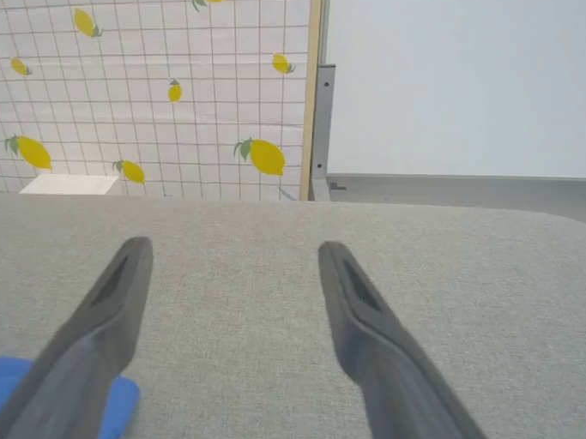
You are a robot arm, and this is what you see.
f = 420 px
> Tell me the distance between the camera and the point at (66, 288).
0.317 meters
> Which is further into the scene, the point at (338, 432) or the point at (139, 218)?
the point at (139, 218)
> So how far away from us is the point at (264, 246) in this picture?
0.393 meters
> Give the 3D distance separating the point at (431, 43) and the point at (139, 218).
0.767 meters
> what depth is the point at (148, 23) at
0.751 meters
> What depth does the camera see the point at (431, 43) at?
0.924 meters
